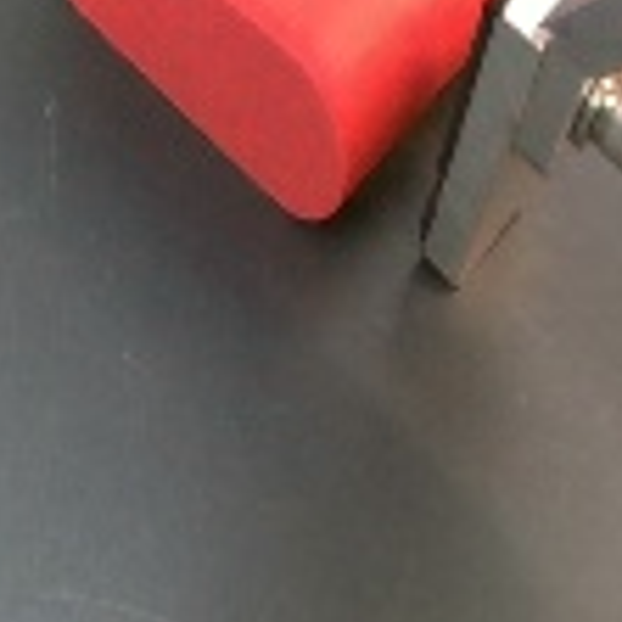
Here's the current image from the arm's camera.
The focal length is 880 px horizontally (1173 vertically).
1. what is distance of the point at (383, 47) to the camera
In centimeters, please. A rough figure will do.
12
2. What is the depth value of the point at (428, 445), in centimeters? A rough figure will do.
12
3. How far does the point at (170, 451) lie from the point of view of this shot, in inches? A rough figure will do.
5
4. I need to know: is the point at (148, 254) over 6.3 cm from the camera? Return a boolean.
true
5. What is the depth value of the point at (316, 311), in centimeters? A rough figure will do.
13
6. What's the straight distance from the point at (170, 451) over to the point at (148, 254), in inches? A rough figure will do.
1
